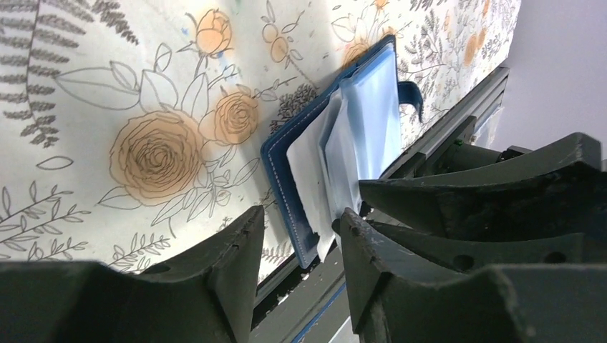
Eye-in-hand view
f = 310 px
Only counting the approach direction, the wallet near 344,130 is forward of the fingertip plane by 0.07 m.
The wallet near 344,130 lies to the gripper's right.
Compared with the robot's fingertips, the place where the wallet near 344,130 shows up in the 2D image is higher.
